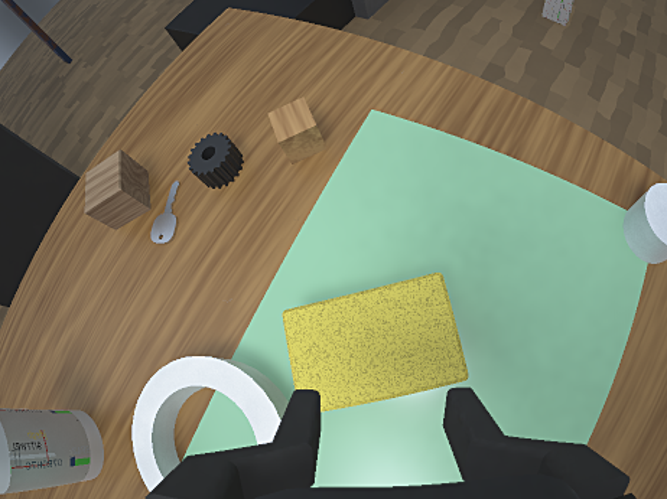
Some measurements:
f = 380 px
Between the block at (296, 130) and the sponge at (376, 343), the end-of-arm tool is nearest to the sponge.
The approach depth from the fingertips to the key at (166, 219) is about 16.7 centimeters.
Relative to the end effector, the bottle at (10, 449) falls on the left.
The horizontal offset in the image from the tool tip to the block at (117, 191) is 18.2 centimeters to the left.
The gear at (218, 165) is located 20.4 centimeters from the end effector's fingertips.
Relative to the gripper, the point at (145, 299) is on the left.
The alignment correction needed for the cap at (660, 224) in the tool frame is 16.8 centimeters to the right and 5.7 centimeters up.
